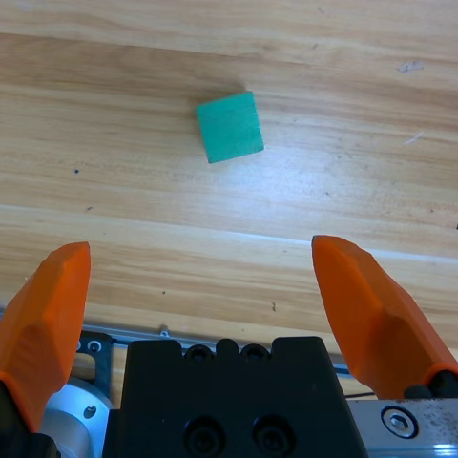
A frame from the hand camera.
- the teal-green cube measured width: 39 mm
